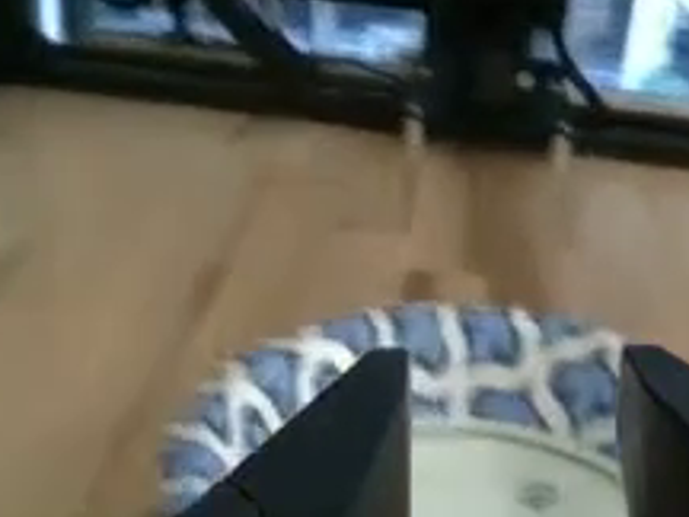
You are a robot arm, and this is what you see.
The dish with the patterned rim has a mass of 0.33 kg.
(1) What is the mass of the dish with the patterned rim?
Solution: 0.33 kg
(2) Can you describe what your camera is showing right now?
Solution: A blurry view past my two dark gripper fingers shows a round dish with a blue and white patterned rim on a light wooden surface, with dark framing and cables behind it.
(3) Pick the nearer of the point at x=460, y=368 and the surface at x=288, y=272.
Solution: The point at x=460, y=368
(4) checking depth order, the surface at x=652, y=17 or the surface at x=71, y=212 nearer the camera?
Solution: The surface at x=71, y=212
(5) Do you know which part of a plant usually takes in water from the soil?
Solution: The roots
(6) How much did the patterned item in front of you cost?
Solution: I can't tell from the photo.
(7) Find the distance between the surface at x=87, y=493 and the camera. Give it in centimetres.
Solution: 37.5 cm
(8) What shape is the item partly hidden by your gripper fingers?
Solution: Round
